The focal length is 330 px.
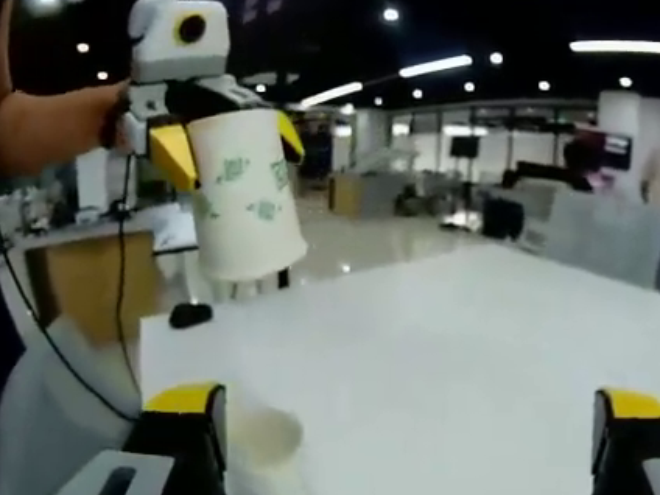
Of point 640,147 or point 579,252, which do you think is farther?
point 640,147

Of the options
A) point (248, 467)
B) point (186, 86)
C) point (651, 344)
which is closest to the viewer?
point (248, 467)

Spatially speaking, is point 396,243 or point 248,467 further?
point 396,243

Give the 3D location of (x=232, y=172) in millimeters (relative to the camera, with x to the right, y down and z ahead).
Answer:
(-48, -36, 153)

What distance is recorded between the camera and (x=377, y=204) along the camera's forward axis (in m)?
5.77

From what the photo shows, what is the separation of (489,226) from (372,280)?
413.3 cm

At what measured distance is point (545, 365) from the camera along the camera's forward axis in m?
0.43

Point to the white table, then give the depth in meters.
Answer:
[484, 382], 0.420 meters

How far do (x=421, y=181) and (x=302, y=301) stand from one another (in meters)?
5.77

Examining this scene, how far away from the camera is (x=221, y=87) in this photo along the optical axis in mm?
231

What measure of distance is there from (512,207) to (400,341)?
4.18 metres

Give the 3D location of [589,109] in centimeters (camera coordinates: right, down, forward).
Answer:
(415.1, -237.2, 386.0)

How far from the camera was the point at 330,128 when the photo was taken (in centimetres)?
610.4

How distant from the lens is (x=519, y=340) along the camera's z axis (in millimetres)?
520

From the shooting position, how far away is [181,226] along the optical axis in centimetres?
82.2

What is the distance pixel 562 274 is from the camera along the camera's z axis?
0.82 m

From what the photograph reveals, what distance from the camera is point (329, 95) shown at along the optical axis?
5942mm

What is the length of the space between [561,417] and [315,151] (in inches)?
251.85
